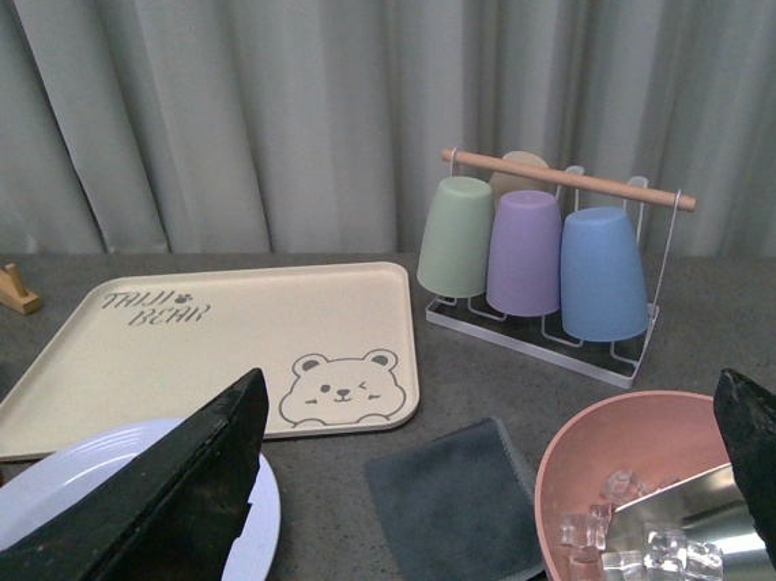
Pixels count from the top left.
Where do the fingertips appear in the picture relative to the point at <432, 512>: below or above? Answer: Above
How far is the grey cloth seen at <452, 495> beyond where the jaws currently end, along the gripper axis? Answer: 7.3 inches
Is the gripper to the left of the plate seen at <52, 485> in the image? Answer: No
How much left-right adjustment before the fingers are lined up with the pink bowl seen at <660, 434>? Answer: 5.9 inches to the right
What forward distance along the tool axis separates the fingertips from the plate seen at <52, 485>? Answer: 7.4 inches
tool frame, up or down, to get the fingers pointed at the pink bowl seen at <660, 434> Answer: Down
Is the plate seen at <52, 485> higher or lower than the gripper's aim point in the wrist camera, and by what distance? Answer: 10.9 inches down
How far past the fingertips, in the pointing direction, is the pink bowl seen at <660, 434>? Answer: 7.5 inches
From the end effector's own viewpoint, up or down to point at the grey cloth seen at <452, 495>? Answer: Down
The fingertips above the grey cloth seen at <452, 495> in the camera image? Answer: Yes
